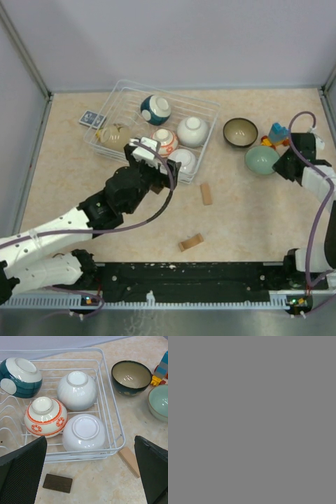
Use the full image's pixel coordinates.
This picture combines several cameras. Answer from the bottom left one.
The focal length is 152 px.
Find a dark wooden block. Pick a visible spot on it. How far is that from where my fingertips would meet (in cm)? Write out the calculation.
Where the fingertips would meet: pixel (90, 439), depth ≈ 14.9 cm
Dark wooden block: pixel (57, 483), depth ≈ 32.9 cm
Forward = object depth − fingertip depth = 32.9 − 14.9 = 18.0 cm
Right of the fingertips ≈ -7.2 cm
Down from the fingertips ≈ 11.9 cm
Straight-line distance = √(forward² + right² + down²) = √(18.0² + (-7.2)² + 11.9²) = 22.7 cm
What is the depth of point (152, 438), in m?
0.415
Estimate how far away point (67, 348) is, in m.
0.613
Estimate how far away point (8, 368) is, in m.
0.352
